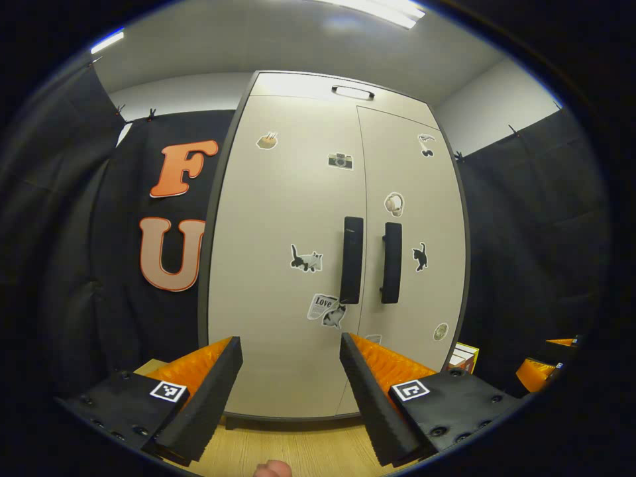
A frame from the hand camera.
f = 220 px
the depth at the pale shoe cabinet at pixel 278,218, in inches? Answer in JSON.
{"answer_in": 13.0}
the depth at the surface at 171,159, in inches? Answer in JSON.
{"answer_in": 28.2}
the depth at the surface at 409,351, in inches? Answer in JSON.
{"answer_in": 13.1}
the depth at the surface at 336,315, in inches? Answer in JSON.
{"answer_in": 12.7}
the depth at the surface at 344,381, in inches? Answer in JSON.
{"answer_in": 12.2}
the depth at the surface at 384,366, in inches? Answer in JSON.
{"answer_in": 3.7}
